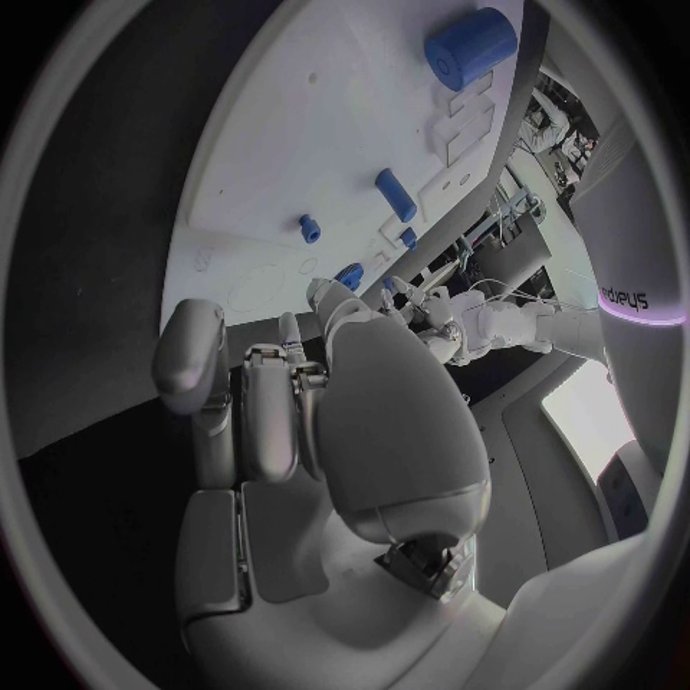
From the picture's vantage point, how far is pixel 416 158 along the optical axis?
0.150 metres

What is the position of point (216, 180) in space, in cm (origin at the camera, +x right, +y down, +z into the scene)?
(-5.7, -6.1, 6.7)

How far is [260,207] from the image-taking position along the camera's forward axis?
9.7cm

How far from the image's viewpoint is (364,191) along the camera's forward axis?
138mm

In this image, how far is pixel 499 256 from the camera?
1.149 m

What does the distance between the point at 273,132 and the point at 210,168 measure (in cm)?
3.2

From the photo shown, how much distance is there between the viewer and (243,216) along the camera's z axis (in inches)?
3.70

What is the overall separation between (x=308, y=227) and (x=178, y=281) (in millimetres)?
99

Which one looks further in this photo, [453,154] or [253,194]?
[453,154]

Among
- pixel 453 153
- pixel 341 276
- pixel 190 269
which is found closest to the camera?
pixel 190 269

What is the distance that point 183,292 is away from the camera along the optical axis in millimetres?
118

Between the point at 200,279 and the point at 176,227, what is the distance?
0.045m

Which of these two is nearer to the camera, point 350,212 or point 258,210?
point 258,210

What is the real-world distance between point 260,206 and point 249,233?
0.057ft

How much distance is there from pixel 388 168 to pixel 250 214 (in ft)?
0.360

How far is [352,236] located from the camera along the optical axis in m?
0.213

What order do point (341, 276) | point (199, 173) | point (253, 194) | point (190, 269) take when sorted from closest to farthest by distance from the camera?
point (199, 173) → point (253, 194) → point (190, 269) → point (341, 276)

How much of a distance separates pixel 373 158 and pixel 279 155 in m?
0.071

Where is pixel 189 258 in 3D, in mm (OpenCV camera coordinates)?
(-101, -46, 101)

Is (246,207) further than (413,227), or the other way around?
(413,227)

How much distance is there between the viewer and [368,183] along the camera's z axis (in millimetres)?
133

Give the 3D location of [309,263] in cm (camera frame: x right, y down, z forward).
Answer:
(-3.3, -7.2, 20.8)

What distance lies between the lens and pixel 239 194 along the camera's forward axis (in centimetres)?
8.1
